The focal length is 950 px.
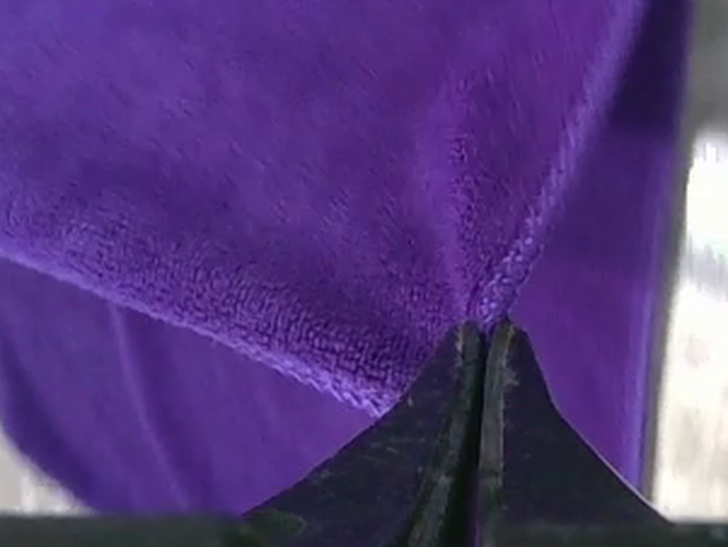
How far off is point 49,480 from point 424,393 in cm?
35.2

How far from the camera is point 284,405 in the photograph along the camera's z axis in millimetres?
305

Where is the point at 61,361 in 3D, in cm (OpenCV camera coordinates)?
(-11.4, 3.3, 38.8)

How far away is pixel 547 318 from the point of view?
0.215 metres

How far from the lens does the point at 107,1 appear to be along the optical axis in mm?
250

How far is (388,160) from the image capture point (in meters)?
0.198

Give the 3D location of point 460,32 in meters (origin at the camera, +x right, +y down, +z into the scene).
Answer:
(0.020, -0.050, 0.193)

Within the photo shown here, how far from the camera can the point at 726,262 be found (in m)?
0.190

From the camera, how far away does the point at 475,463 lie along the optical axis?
99mm

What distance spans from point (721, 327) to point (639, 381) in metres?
0.024

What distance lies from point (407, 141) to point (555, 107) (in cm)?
3.4

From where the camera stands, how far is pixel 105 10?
250 millimetres

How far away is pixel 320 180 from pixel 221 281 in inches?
1.15

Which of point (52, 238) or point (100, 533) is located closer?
point (100, 533)

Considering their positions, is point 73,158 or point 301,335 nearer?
point 301,335

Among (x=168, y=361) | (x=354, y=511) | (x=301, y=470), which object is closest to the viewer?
(x=354, y=511)

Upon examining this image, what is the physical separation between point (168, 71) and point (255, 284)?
6.7cm

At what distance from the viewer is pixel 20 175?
0.241m

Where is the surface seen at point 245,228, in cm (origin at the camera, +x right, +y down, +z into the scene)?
(-2.4, -1.0, 20.8)

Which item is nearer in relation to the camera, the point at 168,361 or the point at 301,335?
the point at 301,335

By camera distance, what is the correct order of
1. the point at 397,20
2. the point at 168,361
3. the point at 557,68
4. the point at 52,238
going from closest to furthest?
the point at 557,68
the point at 397,20
the point at 52,238
the point at 168,361

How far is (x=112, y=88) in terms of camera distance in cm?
24.3

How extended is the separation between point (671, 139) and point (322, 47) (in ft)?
0.261
